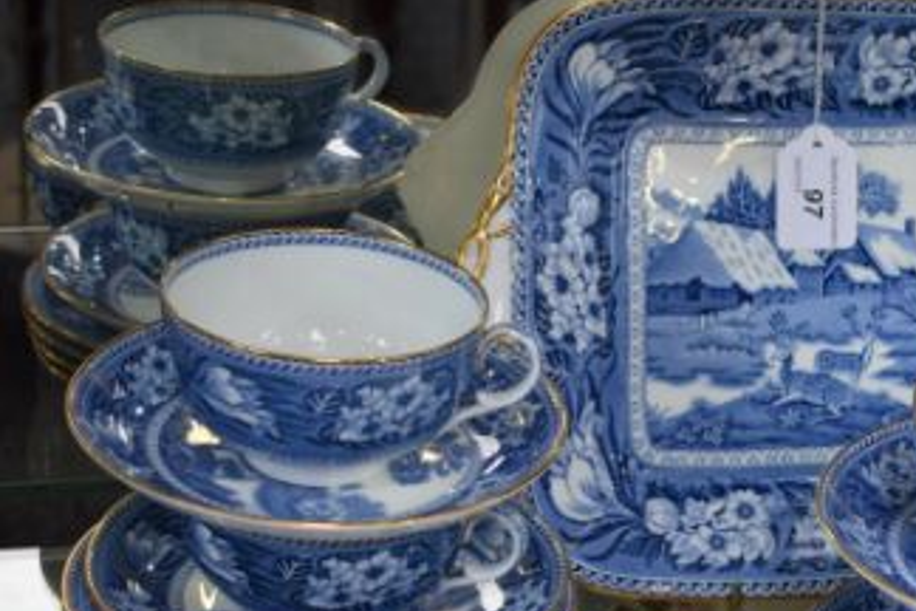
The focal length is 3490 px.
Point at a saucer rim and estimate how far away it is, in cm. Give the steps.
Location: (275, 521)
Edge pixels: (72, 431), (530, 487)
Span in the image = √((530 − 72)² + (487 − 431)²) = 461 px
Real span ≈ 13.4 cm
Distance = focal length × real span ÷ span in the image = 3490 × 13.4 ÷ 461 = 101.4 cm
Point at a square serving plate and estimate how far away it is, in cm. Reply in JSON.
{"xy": [742, 309], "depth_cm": 116.2}
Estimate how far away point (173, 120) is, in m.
1.113
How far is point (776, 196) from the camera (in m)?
1.157
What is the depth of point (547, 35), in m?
1.108
